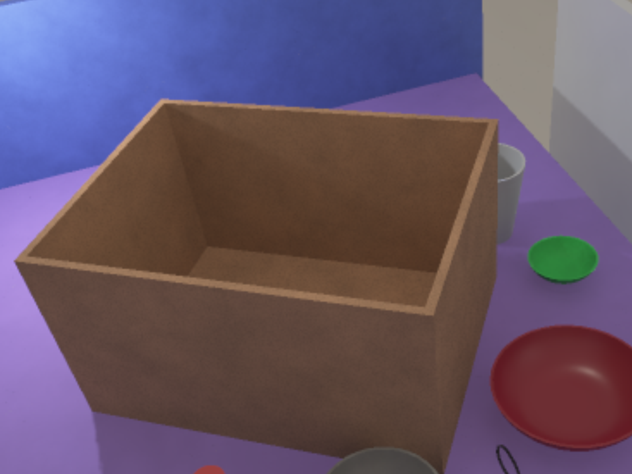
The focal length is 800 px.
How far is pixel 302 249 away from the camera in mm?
1047

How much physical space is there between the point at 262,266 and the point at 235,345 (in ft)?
1.057

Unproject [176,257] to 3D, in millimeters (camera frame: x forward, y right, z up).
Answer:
(1029, -175, -27)

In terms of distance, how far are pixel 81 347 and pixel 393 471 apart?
0.338 metres

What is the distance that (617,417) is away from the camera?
779 millimetres

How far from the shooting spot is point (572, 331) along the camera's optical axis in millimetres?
842

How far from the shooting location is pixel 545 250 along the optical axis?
985 mm

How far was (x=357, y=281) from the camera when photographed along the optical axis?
1.003 m

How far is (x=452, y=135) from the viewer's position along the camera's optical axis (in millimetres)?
865

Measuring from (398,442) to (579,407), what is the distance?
0.199m

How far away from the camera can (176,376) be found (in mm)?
801

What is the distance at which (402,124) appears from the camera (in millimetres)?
878

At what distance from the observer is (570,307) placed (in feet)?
3.011

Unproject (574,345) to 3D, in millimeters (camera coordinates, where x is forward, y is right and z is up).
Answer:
(843, 278, -116)

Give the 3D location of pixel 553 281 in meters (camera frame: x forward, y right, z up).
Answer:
(0.934, 0.281, -0.053)

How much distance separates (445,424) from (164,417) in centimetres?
30.9
